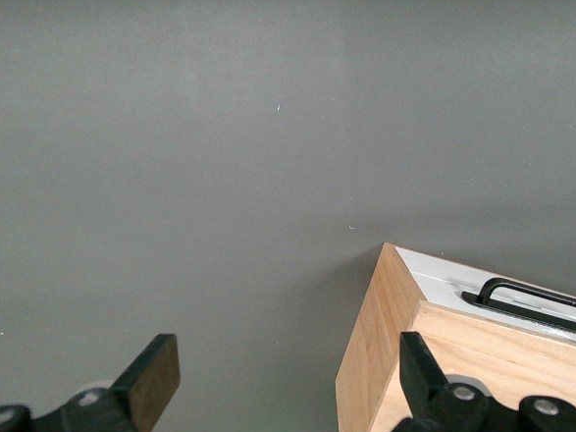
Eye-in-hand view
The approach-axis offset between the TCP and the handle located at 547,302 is 289 mm.
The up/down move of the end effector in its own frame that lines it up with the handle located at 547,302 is 71 mm down.
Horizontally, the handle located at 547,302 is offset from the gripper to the right.
